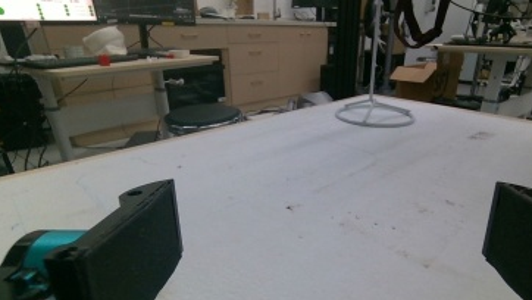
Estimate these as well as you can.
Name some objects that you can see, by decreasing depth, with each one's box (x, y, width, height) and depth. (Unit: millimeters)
1. wooden drawer cabinet: [279, 26, 49, 70]; 3194 mm
2. wooden drawer cabinet: [231, 72, 48, 32]; 2911 mm
3. wooden drawer cabinet: [229, 43, 50, 32]; 2859 mm
4. wooden drawer cabinet: [228, 26, 51, 18]; 2665 mm
5. wooden drawer cabinet: [150, 25, 78, 25]; 2469 mm
6. cardboard box: [391, 53, 72, 48]; 2180 mm
7. wooden desk: [25, 56, 194, 104]; 1507 mm
8. red cup: [98, 54, 12, 12]; 1289 mm
9. black round stool: [165, 103, 79, 34]; 1279 mm
10. white metal stand: [335, 0, 79, 128]; 568 mm

